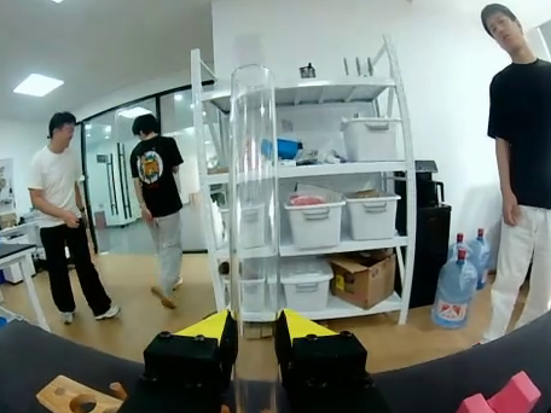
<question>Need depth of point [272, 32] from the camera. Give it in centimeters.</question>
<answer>165.1</answer>
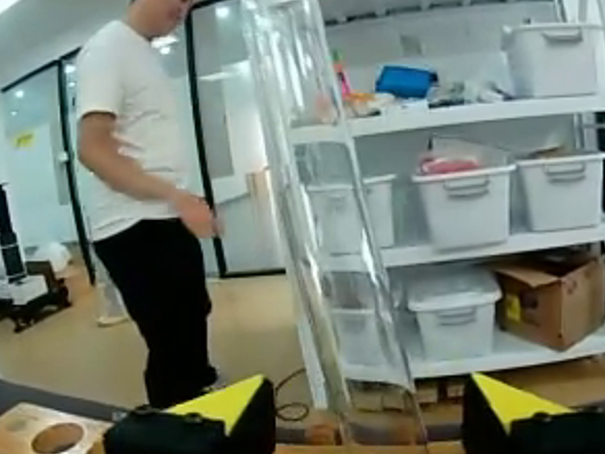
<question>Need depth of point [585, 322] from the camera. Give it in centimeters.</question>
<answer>126.2</answer>
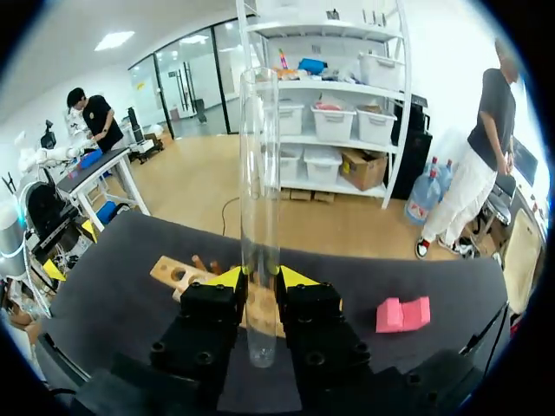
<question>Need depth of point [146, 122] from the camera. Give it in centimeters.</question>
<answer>358.8</answer>
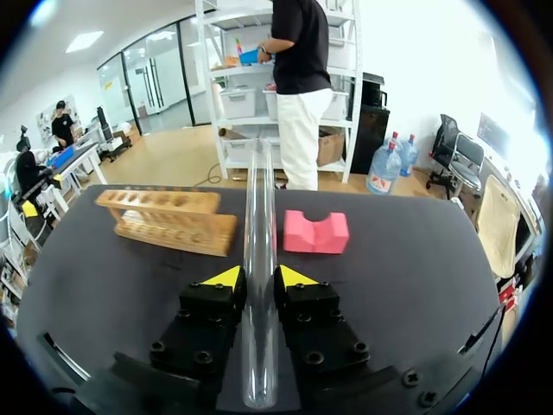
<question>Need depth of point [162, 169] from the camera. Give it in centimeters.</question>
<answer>203.5</answer>
